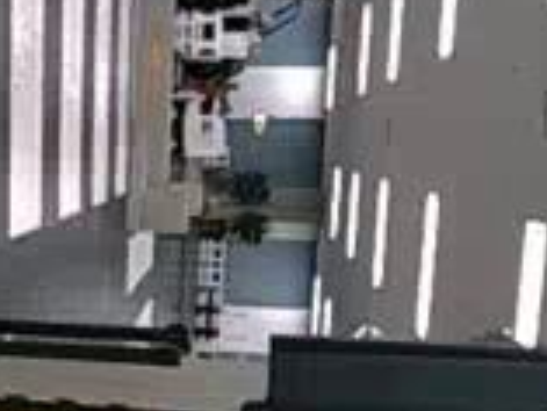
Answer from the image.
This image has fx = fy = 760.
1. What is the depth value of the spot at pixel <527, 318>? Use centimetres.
About 462.4 cm.
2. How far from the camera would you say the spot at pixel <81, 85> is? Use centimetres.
About 454.6 cm.
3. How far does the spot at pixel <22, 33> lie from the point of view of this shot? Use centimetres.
About 337.3 cm.
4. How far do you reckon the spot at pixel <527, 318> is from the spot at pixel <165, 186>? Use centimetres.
About 394.6 cm.
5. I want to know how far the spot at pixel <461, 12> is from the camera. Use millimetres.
About 6599 mm.
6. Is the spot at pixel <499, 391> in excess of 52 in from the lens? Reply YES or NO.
YES.
